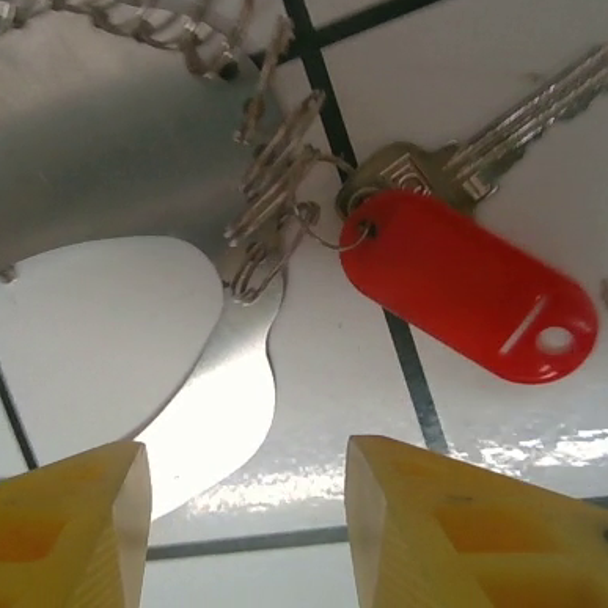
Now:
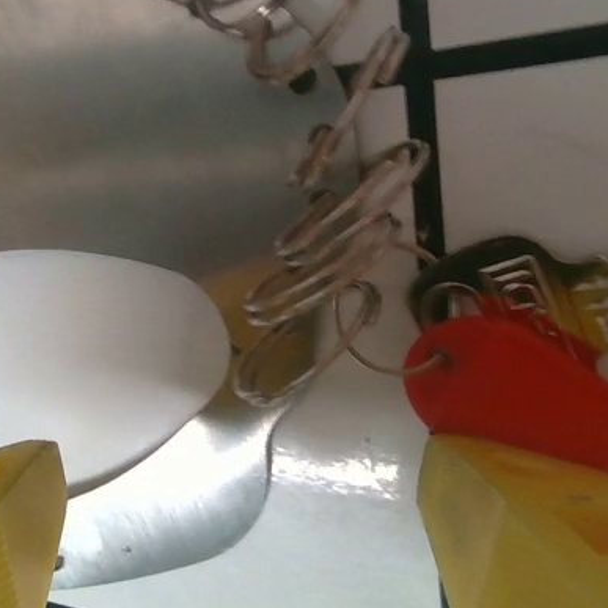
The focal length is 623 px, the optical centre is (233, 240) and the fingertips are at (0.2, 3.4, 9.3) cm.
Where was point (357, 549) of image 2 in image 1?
[353, 416]
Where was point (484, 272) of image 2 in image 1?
[383, 174]
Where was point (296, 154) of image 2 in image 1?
[236, 123]
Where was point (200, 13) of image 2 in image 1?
[143, 38]
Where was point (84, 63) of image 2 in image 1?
[63, 95]
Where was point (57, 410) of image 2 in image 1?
[96, 380]
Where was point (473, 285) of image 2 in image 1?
[377, 185]
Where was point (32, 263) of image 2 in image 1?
[50, 263]
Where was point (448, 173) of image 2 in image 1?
[345, 110]
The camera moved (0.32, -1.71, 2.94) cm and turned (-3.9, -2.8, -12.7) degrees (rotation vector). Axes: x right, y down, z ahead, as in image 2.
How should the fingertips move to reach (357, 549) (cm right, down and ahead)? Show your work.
Match in image 1: (353, 416)
Lens distortion: small
Without the rotation = (353, 416) rotated by (3.9, 2.8, 12.7) degrees = (345, 398)
Disparity in y = 398 − 549 = -151 px
Pixels from centre = 398 − 240 = 158 px
Depth = (focal length × move down − pixels from centre × move ahead) / disparity = (623 × (-1.71) − 158 × 2.94) / (-151) = (-1065.33 − 464.52) / (-151) = -1529.85 / (-151) = 10.1 cm
Right of the camera = (x − centre x) × depth / focal length = (357 − 233) × 10.1 / 623 = 2.0 cm
Down from the camera = (y − centre y) × depth / focal length = (549 − 240) × 10.1 / 623 = 5.0 cm
Offset = (right, down, depth) − fingertips = (2.0, 5.0, 10.1) − (0.2, 3.4, 9.3) = (1.8, 1.6, 0.8) cm
Between the fingers? no
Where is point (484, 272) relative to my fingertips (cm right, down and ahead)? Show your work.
Match in image 1: (383, 174)
Lens distortion: small
Without the rotation = (383, 174) rotated by (3.9, 2.8, 12.7) degrees = (433, 169)
Disparity in y = 169 − 272 = -103 px
Pixels from centre = 169 − 240 = -71 px
Depth = (focal length × move down − pixels from centre × move ahead) / disparity = (623 × (-1.71) − (-71) × 2.94) / (-103) = (-1065.33 − (-208.74)) / (-103) = -856.59 / (-103) = 8.3 cm
Right of the camera = (x − centre x) × depth / focal length = (484 − 233) × 8.3 / 623 = 3.3 cm
Down from the camera = (y − centre y) × depth / focal length = (272 − 240) × 8.3 / 623 = 0.4 cm
Offset = (right, down, depth) − fingertips = (3.3, 0.4, 8.3) − (0.2, 3.4, 9.3) = (3.1, -3.0, -1.0) cm
Between the fingers? no
